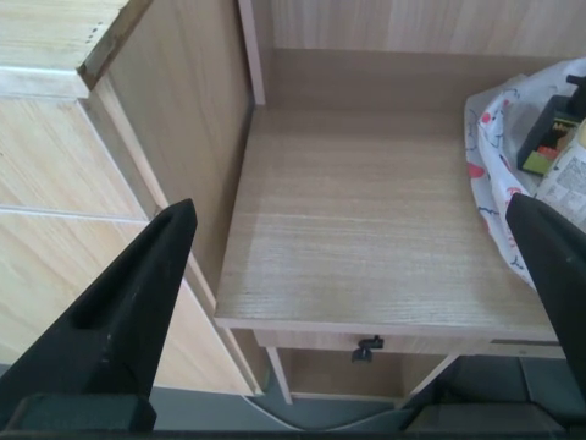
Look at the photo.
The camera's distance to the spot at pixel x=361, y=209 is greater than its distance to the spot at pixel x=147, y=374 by 386 millimeters.
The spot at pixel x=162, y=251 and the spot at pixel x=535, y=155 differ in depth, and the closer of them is the spot at pixel x=162, y=251.
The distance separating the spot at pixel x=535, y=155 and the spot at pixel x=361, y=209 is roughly 221 millimeters.
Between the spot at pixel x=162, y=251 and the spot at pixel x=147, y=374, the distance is 30 millimeters.
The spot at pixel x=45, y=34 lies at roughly 249 millimeters from the camera.
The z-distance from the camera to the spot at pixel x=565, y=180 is 410 millimeters.
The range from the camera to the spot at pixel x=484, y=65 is 636 millimeters.
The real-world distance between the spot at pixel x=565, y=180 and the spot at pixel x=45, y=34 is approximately 462 millimeters.
